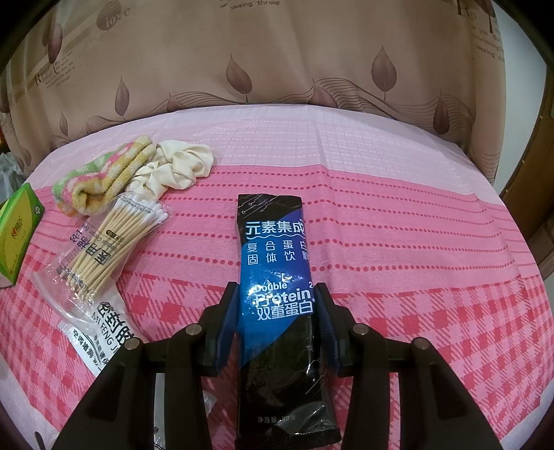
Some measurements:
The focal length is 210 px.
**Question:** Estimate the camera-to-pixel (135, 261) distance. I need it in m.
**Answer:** 0.134

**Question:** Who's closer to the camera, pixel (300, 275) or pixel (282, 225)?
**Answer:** pixel (300, 275)

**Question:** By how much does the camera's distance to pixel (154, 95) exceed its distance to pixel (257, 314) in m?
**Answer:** 0.219

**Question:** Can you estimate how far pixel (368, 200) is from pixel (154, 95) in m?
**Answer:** 0.435

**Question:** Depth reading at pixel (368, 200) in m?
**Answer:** 0.179

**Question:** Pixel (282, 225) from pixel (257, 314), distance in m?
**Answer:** 0.060

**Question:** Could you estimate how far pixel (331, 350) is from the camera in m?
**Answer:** 0.070

